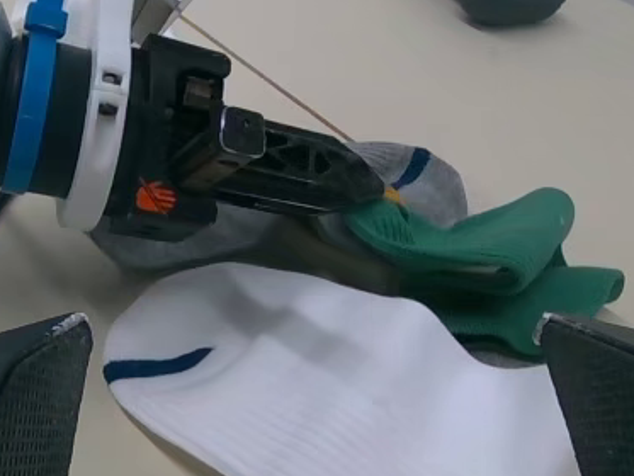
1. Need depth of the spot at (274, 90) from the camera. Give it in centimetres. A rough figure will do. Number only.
40
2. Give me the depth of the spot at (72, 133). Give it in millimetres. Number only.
196
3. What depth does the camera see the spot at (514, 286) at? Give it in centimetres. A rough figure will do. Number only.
27
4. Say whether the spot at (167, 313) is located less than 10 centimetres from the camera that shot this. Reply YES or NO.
NO
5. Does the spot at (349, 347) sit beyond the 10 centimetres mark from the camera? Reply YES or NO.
YES
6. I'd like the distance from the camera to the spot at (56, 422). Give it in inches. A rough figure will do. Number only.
3
